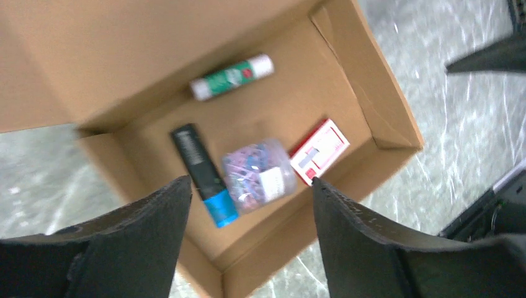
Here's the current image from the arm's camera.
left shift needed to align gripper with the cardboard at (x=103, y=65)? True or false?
True.
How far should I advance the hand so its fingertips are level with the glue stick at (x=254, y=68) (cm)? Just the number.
15
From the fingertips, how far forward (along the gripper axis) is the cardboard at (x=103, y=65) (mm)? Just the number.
80
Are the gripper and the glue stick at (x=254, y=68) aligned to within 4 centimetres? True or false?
True.
